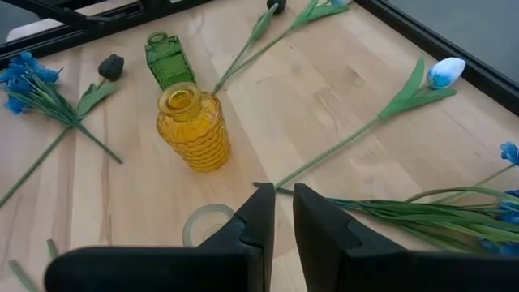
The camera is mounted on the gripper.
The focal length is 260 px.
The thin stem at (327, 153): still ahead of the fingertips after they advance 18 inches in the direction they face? no
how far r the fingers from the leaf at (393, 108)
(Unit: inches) 10.8 inches
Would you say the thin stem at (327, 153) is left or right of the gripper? right
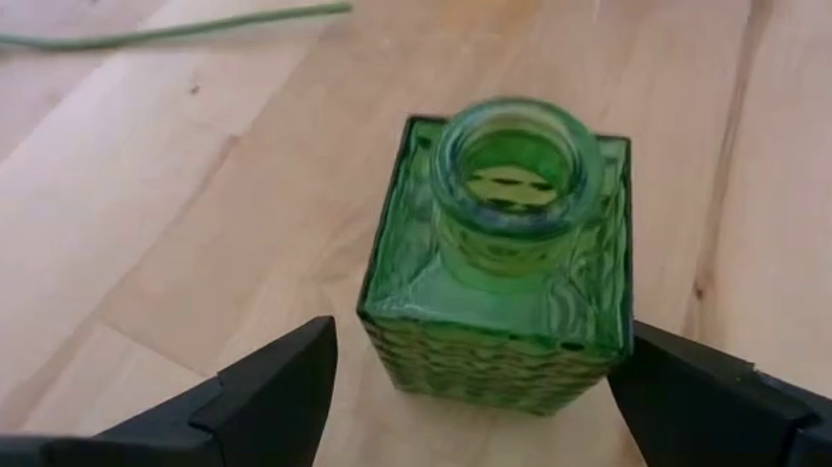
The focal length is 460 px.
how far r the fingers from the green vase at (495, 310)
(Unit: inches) 1.0 inches
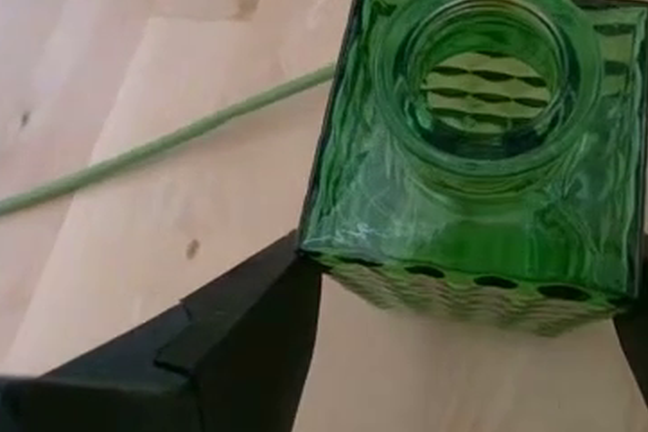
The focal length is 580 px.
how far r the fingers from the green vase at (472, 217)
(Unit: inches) 1.2 inches
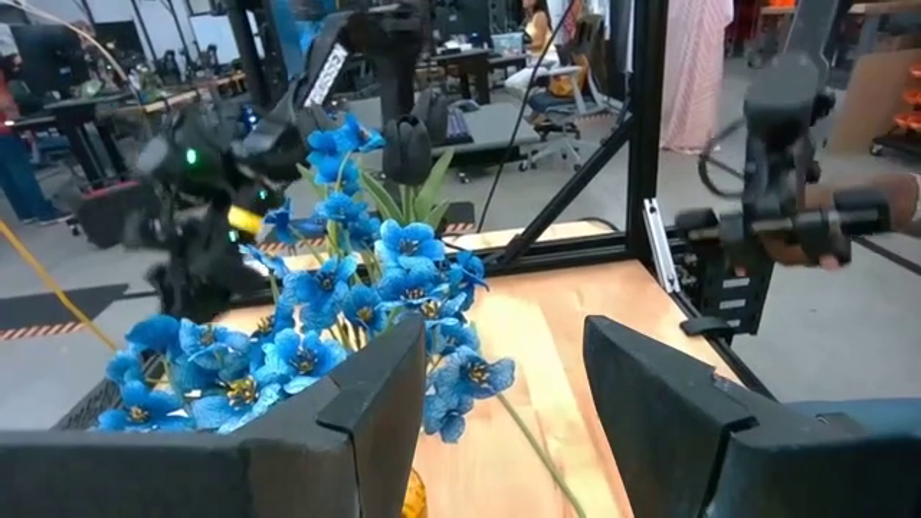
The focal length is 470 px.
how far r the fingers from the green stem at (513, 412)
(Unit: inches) 16.6 inches
